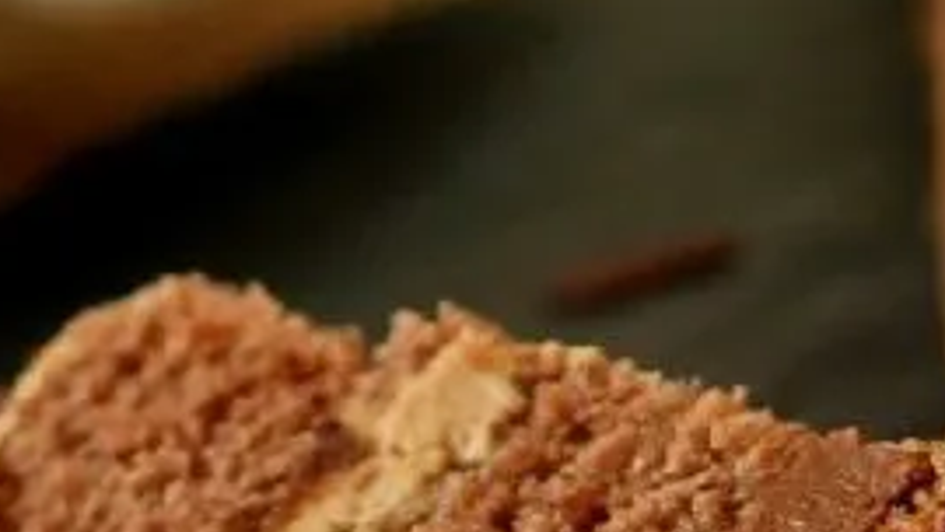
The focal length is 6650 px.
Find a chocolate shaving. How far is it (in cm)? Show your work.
Position in the image: (642, 274)
Endpoints: (551, 302), (736, 246)
Apparent size = √((736 - 551)² + (302 - 246)²) = 193 px
True size ≈ 1.1 cm
Depth = focal length × true size / apparent size = 6650 × 1.1 / 193 = 37.9 cm
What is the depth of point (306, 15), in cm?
41.0
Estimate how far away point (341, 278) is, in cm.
37.9
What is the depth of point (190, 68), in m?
0.404
